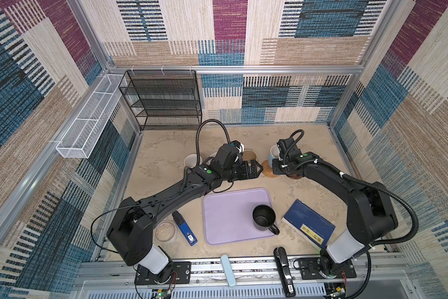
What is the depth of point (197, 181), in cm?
55.9
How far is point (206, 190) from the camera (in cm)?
58.5
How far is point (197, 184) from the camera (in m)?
0.551
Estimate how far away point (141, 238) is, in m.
0.423
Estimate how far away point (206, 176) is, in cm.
58.6
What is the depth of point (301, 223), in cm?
84.8
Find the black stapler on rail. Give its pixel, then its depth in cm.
(279, 253), 74.3 cm
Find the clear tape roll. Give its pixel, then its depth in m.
(165, 230), 0.850 m
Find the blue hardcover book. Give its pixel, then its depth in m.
(303, 219), 0.859 m
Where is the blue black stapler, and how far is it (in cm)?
(190, 234), 80.0 cm
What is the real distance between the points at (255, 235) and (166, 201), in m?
0.495
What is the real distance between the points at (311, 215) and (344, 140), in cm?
52.5
